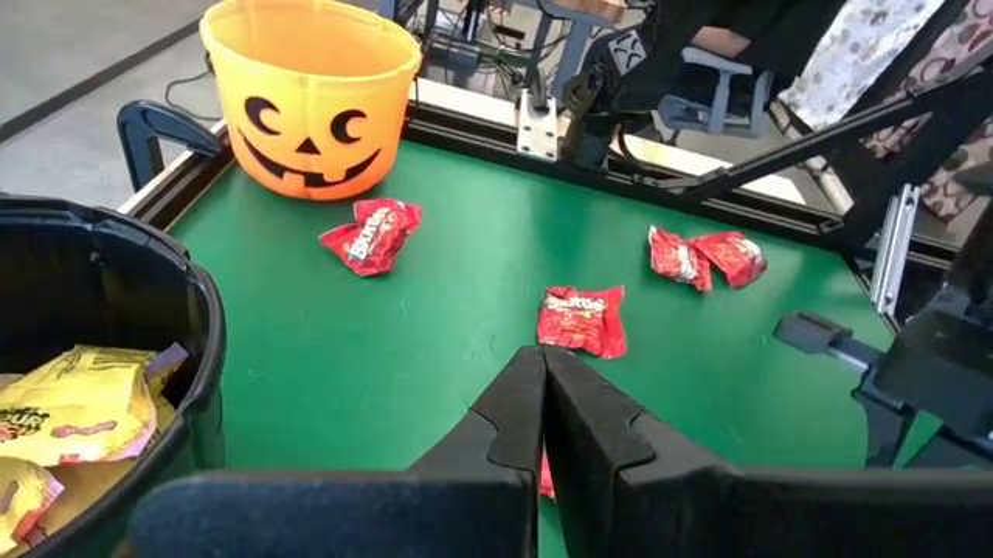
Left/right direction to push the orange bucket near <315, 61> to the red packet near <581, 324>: right.
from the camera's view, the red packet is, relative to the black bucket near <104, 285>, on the right.
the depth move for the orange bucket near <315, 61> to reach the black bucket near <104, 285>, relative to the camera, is closer
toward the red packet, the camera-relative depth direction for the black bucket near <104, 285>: farther
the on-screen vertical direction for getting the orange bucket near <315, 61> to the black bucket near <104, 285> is down
